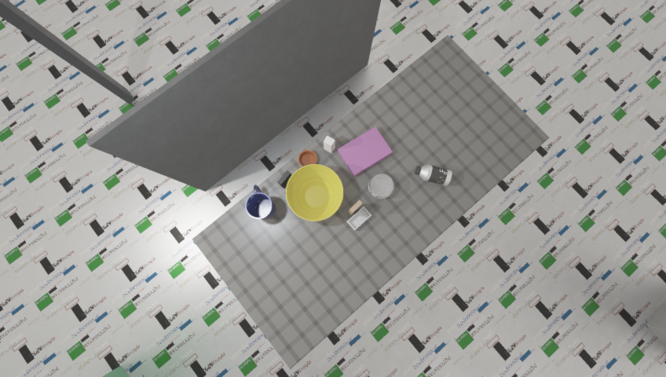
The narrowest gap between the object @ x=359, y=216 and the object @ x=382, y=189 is 51 mm.
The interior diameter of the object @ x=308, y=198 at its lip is 175 mm.
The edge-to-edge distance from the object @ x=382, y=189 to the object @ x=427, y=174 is 78 mm.
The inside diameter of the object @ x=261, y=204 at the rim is 75 mm.
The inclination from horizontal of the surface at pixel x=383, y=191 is 0 degrees.
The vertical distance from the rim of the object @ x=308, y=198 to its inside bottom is 95 mm.
